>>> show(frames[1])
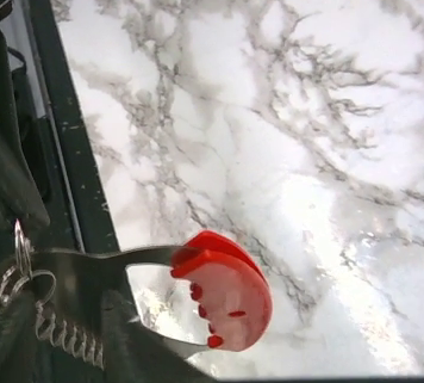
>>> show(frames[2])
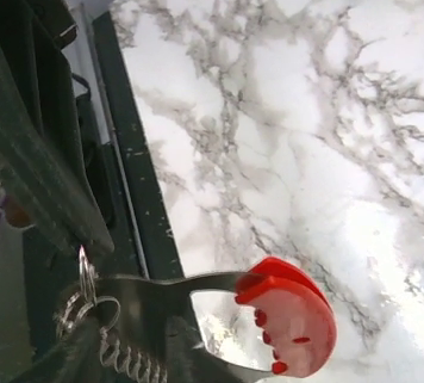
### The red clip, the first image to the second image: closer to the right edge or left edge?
Right edge

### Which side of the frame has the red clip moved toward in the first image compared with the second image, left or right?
Left

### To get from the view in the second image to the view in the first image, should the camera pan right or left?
Right

